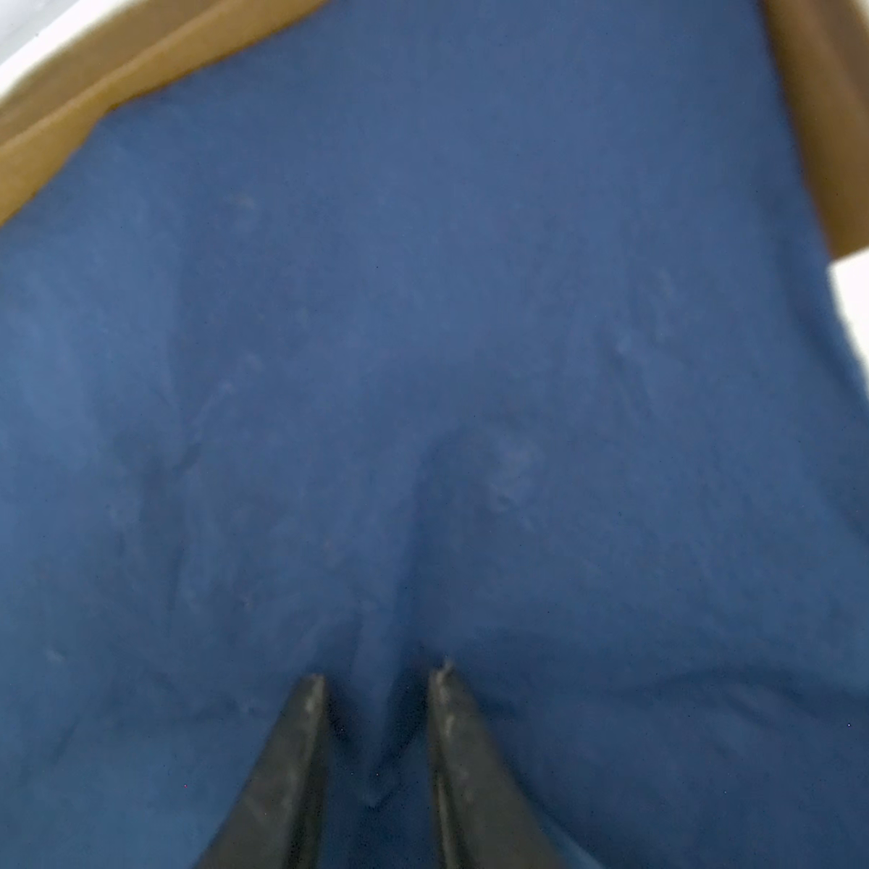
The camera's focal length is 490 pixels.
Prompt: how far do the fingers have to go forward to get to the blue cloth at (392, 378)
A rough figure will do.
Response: 4 centimetres forward.

